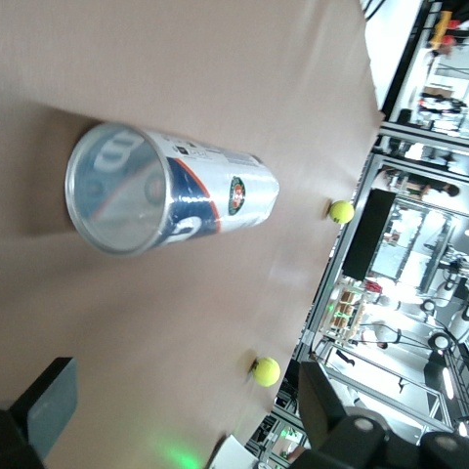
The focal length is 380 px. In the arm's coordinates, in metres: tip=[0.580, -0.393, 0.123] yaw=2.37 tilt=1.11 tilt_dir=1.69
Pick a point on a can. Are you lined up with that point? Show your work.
Can: at (147, 190)
Spot straight below the gripper: (6, 273)
Error right in the picture ~ 0.077 m
Error up in the picture ~ 0.030 m
Picture right, in the arm's axes = (cos(yaw), sin(yaw)) = (cos(2.37), sin(2.37)) = (-0.717, 0.697)
Picture up, in the arm's axes = (-sin(yaw), cos(yaw)) = (-0.697, -0.717)
Move = error right * picture right + error up * picture up = 0.077 * (-0.717, 0.697) + 0.030 * (-0.697, -0.717) = (-0.076, 0.032) m
Target = tip + move = (0.580, -0.393) + (-0.076, 0.032) = (0.504, -0.361) m
Distance to move = sqrt((-0.076)**2 + 0.032**2) = 0.082 m
Lined up (within 0.02 m)? 0.082 >= 0.02, so no
